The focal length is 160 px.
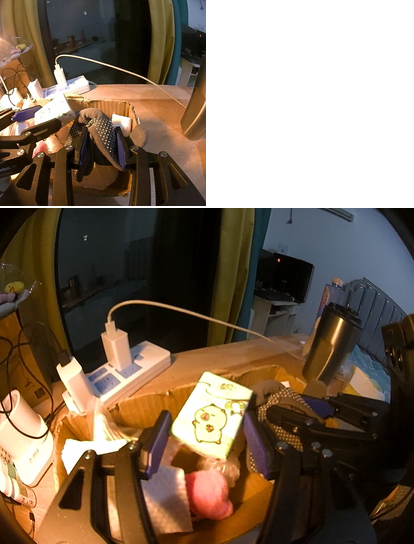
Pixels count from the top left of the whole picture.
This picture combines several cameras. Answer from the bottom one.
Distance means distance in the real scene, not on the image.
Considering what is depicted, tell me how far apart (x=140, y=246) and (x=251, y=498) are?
28.48 inches

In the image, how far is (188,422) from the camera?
11.0cm

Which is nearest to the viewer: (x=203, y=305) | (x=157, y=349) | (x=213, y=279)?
(x=157, y=349)

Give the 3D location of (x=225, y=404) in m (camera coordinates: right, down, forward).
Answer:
(0.015, 0.023, 0.120)

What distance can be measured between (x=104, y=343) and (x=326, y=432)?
278mm

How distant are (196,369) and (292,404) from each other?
183mm

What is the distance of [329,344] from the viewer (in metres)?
0.21

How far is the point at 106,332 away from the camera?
19.4 cm

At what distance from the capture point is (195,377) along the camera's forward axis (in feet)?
0.87

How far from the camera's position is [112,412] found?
0.12m

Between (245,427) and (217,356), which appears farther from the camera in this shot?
(217,356)

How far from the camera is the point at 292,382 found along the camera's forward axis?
0.18 meters

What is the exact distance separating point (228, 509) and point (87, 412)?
0.14 m

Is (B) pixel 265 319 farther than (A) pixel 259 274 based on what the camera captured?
No

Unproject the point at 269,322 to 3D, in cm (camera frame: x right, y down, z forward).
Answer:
(46.2, -38.5, 103.9)

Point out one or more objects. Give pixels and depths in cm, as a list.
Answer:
- tissue pack (212, 415): 11.4 cm
- cardboard box (144, 407): 13.7 cm
- pink soft toy (207, 495): 8.7 cm

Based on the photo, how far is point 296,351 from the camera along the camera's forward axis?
1.209 feet

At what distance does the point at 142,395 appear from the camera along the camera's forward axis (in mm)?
131
